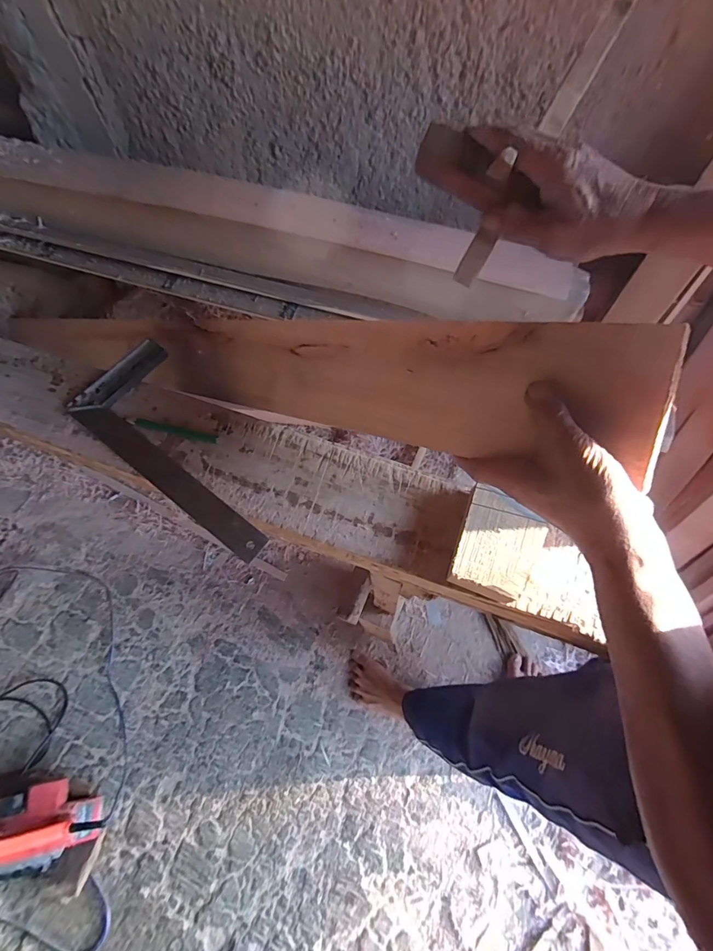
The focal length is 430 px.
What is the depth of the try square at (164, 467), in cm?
58.1
